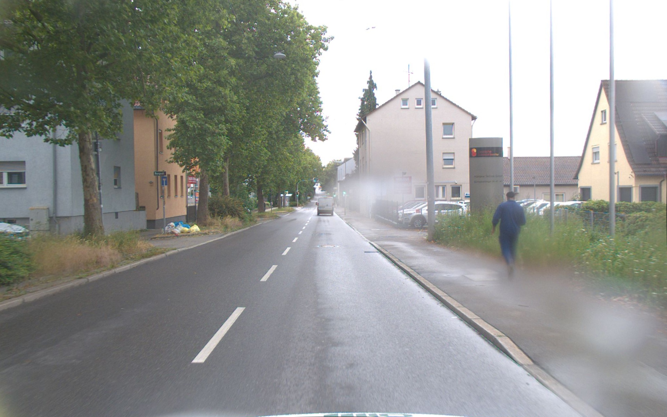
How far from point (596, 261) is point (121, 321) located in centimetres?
779

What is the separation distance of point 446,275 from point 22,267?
7902 millimetres

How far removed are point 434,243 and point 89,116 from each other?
12766 mm

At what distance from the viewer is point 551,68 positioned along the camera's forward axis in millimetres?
14184

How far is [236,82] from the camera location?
26.2 metres

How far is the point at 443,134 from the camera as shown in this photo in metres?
55.7

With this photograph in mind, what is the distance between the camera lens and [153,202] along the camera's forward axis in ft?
126

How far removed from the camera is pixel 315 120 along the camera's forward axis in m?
59.1

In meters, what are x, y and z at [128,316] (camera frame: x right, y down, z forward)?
(-2.94, 1.47, 7.80)

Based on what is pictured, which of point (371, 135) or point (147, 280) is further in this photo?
point (371, 135)

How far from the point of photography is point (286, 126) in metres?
57.2

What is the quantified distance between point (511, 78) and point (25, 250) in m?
13.7

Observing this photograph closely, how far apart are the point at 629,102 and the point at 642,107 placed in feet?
3.41

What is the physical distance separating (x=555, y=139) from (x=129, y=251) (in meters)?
11.5

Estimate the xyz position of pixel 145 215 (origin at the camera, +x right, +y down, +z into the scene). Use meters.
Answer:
(-12.54, 0.67, 36.33)

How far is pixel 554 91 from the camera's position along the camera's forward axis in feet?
46.8

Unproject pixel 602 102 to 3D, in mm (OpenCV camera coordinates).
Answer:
(20357, -7552, 43249)

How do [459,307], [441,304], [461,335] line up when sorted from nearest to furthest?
1. [461,335]
2. [459,307]
3. [441,304]

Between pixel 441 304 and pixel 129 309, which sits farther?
pixel 441 304

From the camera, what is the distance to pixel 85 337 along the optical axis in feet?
21.7

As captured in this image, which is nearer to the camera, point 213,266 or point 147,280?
point 147,280

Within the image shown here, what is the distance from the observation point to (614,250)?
9855 millimetres

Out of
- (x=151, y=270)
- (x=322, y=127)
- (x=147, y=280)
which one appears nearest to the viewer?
(x=147, y=280)
